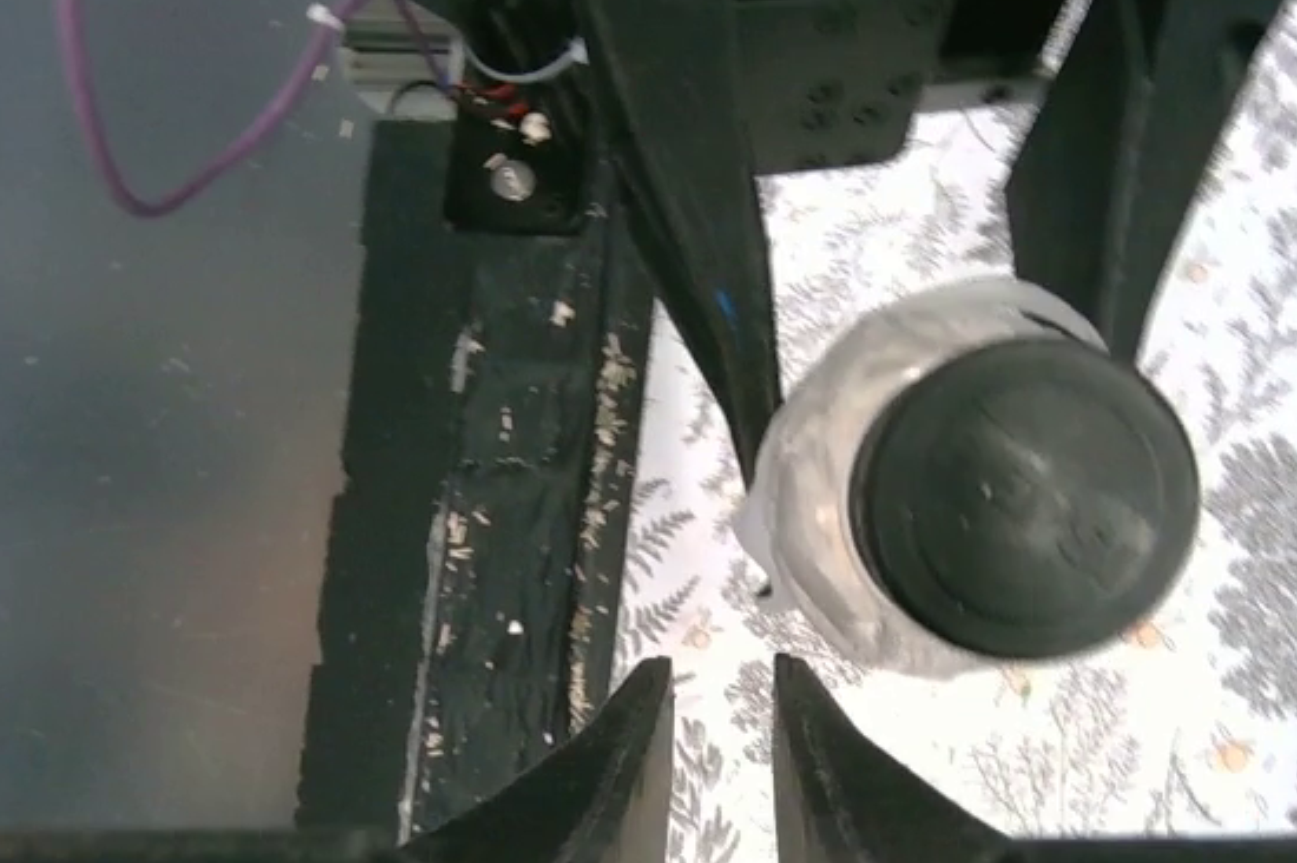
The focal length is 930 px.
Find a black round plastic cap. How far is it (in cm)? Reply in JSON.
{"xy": [1026, 482], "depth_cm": 8.1}
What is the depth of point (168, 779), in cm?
43.6
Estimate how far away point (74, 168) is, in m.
0.472
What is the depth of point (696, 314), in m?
0.152
